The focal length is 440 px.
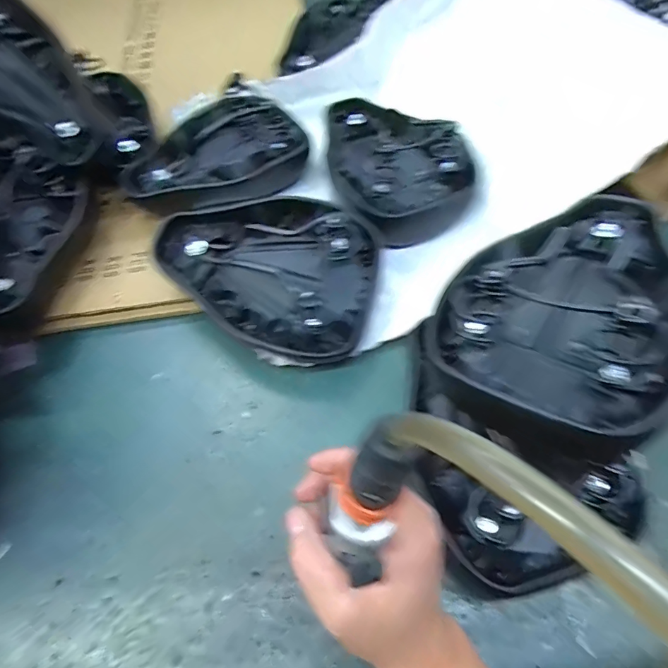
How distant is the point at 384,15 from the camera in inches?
27.91

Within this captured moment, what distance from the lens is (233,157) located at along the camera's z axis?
0.647 meters

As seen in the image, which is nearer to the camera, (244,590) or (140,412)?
(244,590)

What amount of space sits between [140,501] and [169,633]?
0.420 ft

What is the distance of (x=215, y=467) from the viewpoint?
1.586 ft

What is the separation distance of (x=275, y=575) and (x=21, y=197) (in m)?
0.567

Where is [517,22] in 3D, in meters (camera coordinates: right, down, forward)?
(0.318, -0.538, 0.753)

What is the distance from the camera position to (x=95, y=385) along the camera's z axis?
1.745 feet

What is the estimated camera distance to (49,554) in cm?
43.8

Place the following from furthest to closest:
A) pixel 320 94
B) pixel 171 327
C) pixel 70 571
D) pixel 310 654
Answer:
pixel 320 94
pixel 171 327
pixel 70 571
pixel 310 654

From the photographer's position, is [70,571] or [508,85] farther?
[508,85]

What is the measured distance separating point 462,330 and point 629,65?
0.734 meters

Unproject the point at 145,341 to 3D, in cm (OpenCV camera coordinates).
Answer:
(-23.9, 0.9, 55.5)

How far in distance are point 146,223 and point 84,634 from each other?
50.8 centimetres

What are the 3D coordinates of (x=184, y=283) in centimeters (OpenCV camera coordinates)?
(-18.4, -6.2, 53.7)

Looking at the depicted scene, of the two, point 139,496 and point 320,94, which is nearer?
point 139,496

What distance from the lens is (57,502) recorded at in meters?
0.465

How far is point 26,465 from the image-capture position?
1.580ft

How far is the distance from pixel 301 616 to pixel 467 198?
51.2cm

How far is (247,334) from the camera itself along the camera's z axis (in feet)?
1.689

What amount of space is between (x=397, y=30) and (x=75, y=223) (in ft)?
1.939

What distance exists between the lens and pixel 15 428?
1.642 ft

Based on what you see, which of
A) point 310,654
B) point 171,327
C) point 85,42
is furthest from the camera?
point 85,42
